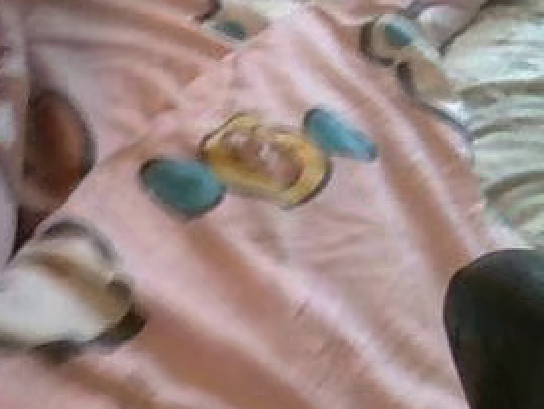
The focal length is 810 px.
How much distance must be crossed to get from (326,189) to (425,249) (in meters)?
0.063

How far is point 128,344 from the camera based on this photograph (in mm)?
335

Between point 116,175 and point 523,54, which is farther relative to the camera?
point 523,54

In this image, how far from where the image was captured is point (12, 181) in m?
0.434

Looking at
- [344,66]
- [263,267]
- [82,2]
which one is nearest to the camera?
[263,267]

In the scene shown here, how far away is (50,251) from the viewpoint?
1.201 feet

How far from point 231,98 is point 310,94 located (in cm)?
5.3

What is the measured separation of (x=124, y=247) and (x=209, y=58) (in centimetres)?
26.6

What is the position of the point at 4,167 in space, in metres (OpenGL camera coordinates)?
(-0.150, 0.021, -0.433)

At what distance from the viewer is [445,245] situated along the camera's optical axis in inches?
17.77

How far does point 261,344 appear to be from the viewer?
1.201 feet

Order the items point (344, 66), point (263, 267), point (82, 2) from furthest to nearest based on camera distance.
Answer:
point (82, 2) > point (344, 66) > point (263, 267)

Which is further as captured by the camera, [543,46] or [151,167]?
[543,46]

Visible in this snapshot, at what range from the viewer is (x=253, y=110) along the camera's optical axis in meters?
0.503

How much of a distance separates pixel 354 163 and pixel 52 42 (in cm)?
28.6

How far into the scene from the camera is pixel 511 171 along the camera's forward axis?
0.591 metres

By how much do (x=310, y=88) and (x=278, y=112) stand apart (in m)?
0.041

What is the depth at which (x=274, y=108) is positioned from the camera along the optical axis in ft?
1.670

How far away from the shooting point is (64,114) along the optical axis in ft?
1.728

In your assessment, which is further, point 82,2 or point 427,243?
point 82,2

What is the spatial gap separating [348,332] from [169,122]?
0.585 ft

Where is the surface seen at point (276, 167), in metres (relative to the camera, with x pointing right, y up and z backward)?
(0.001, 0.021, -0.465)

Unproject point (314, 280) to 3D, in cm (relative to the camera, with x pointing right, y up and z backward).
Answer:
(2.0, -3.9, -41.3)
